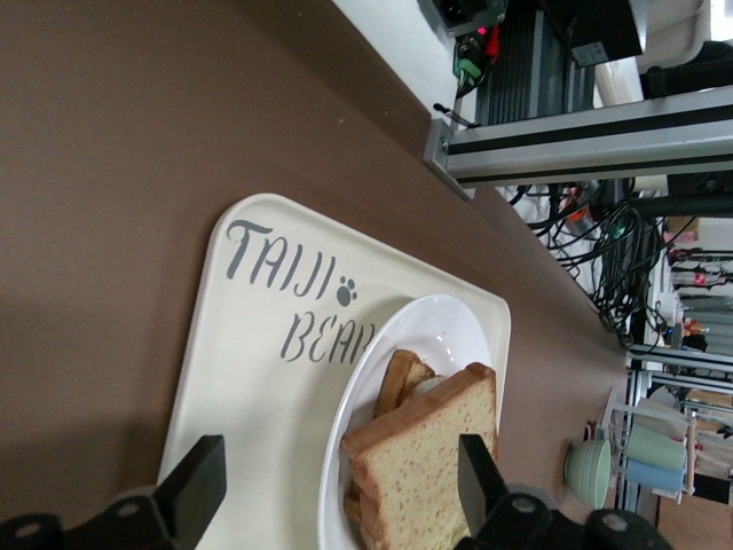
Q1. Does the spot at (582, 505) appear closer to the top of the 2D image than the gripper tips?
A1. No.

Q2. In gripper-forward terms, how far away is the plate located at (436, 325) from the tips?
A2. 18.2 cm.

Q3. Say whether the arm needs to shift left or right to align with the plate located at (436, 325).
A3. Right.

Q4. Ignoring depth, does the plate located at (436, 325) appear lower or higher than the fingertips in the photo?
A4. Higher.

